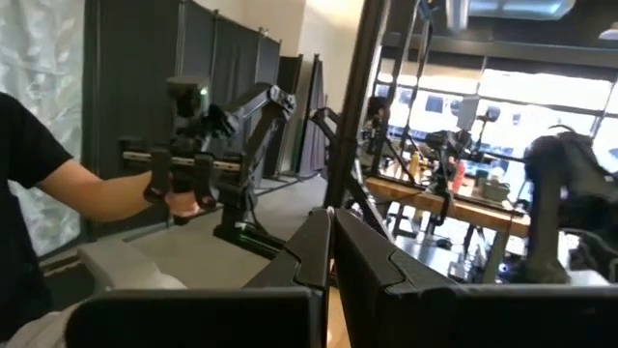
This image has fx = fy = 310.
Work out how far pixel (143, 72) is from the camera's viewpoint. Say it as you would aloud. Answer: two hundred five centimetres
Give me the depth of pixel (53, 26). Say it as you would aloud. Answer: one hundred fifty-four centimetres
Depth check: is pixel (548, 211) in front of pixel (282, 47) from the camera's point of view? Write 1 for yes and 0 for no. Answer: 1
